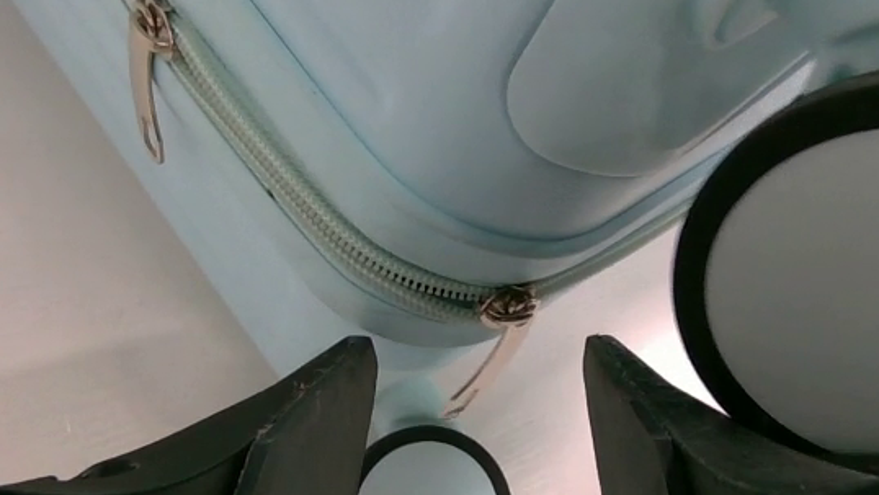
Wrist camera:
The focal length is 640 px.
Which side would I find the small black-rimmed wheel at (847, 263) on relative to my fingers, left or right?
Hmm, right.

How far ahead of the fingertips, along the approach axis, is the silver zipper slider at (508, 309)?
0.007 metres forward.

Camera-to-small black-rimmed wheel at (847, 263) range?
It's 0.081 metres away.

